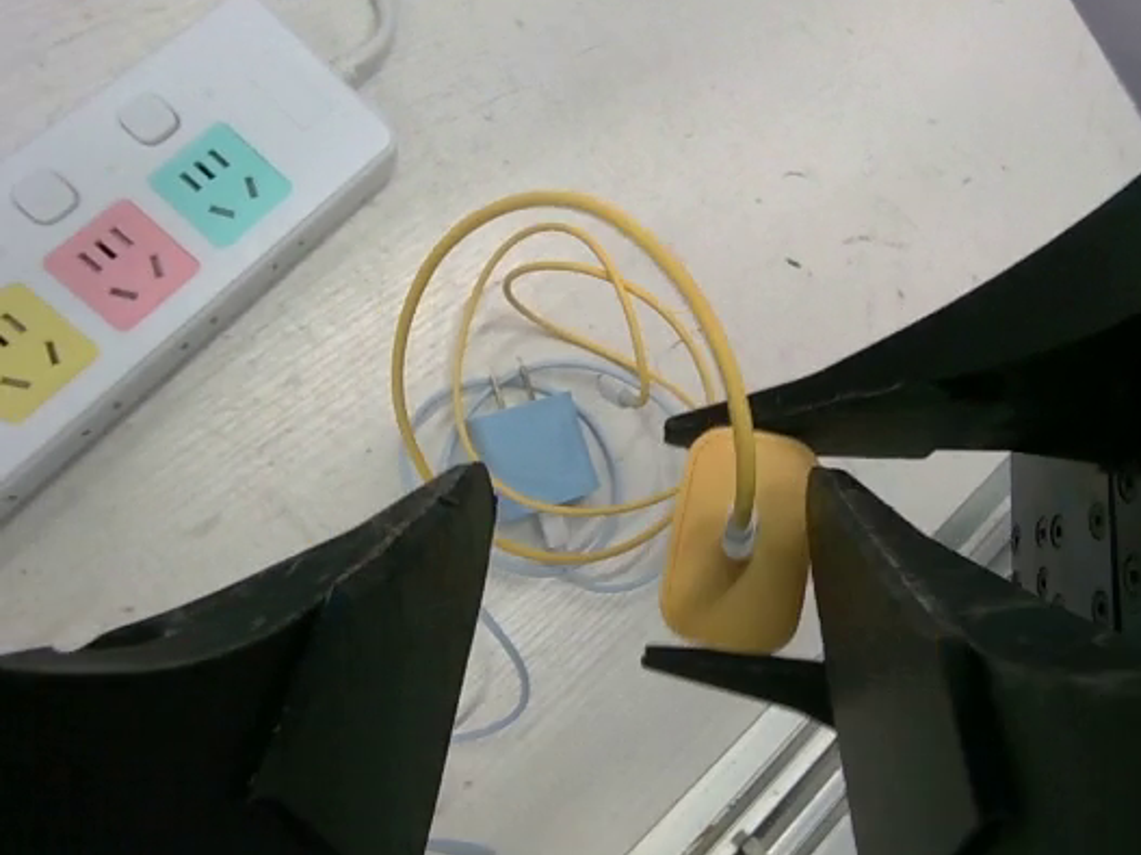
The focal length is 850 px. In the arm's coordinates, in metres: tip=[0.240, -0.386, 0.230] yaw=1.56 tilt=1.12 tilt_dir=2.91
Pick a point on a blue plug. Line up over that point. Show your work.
Blue plug: at (531, 451)
Where the gripper would land: (453, 522)
Error right in the picture ≈ 0.024 m
Error up in the picture ≈ 0.026 m
Picture right, in the arm's axes = (cos(yaw), sin(yaw)) = (cos(1.56), sin(1.56)) = (0.011, 1.000)
Picture up, in the arm's axes = (-sin(yaw), cos(yaw)) = (-1.000, 0.011)
Move = error right × picture right + error up × picture up = 0.024 × (0.011, 1.000) + 0.026 × (-1.000, 0.011) = (-0.026, 0.024) m
Goal = tip + move = (0.240, -0.386) + (-0.026, 0.024) = (0.214, -0.362) m
Distance to move = √((-0.026)² + 0.024²) = 0.035 m
Already lined up (within 0.02 m)? 0.035 ≥ 0.02, so no
